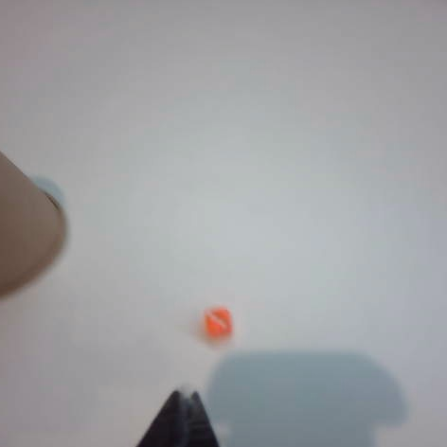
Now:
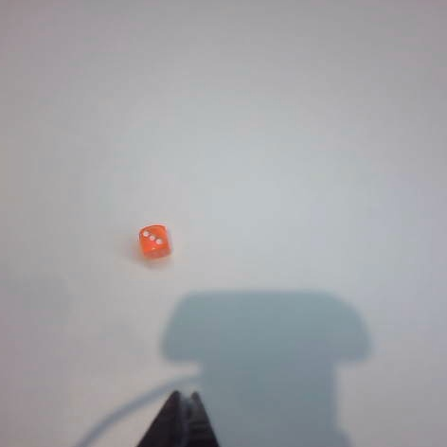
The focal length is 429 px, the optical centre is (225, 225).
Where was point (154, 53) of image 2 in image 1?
[222, 149]
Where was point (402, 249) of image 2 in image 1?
out of view
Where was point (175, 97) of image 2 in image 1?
[239, 188]
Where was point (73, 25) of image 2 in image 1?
[153, 123]
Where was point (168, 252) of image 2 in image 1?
[230, 335]
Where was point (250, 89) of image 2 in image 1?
[307, 183]
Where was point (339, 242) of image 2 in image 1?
[394, 334]
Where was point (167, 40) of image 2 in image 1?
[233, 137]
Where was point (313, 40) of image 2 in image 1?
[367, 139]
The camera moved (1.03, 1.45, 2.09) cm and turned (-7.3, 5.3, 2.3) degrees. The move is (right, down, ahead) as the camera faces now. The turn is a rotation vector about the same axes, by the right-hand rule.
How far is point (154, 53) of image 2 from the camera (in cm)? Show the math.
In image 1: (222, 149)
Lens distortion: small
Corrected for the turn = (222, 149) rotated by (7.3, -5.3, -2.3) degrees = (177, 91)
Shift in y = 91 - 53 = 38 px
Pixels from centre = 91 - 225 = -134 px
Depth = (focal length * move down - pixels from centre * move ahead) / shift = (429 * 1.45 - (-134) * 2.09) / 38 = (622.05 - (-280.06)) / 38 = 902.11 / 38 = 23.7 cm
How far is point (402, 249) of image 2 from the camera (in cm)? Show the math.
In image 1: out of view, so can't triangulate
Estimated depth ≈ 20.0 cm
